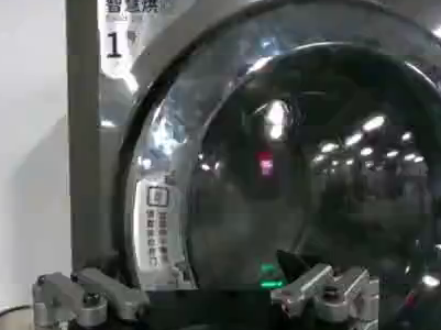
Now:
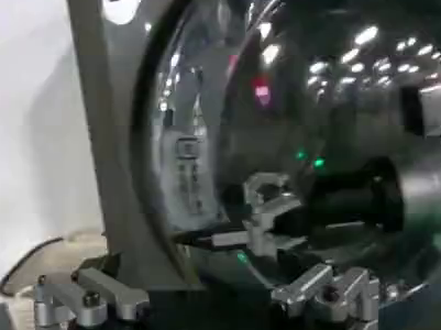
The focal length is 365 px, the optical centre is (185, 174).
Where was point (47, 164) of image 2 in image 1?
[26, 225]
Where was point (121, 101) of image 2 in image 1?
[107, 152]
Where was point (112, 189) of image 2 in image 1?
[86, 244]
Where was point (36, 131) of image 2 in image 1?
[20, 190]
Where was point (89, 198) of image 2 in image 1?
[64, 265]
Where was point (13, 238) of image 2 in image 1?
out of view
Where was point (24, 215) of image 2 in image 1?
out of view
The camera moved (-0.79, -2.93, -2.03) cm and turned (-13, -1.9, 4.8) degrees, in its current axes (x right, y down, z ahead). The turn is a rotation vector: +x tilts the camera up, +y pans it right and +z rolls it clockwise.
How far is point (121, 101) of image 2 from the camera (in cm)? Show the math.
Same point in image 1: (107, 152)
Lens distortion: small
Corrected for the turn = (107, 152) rotated by (13, 1.9, -4.8) degrees = (112, 73)
Parallax in y = 73 - 101 = -28 px
Pixels from centre = 73 - 174 = -101 px
Depth = (focal length × move down - pixels from centre × move ahead) / parallax = (365 × (-2.93) - (-101) × (-2.03)) / (-28) = (-1069.45 - 205.03) / (-28) = -1274.48 / (-28) = 45.5 cm
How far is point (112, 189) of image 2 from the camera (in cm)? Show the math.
Same point in image 1: (86, 244)
Lens distortion: small
Corrected for the turn = (86, 244) rotated by (13, 1.9, -4.8) degrees = (103, 167)
Parallax in y = 167 - 189 = -22 px
Pixels from centre = 167 - 174 = -7 px
Depth = (focal length × move down - pixels from centre × move ahead) / parallax = (365 × (-2.93) - (-7) × (-2.03)) / (-22) = (-1069.45 - 14.21) / (-22) = -1083.66 / (-22) = 49.3 cm
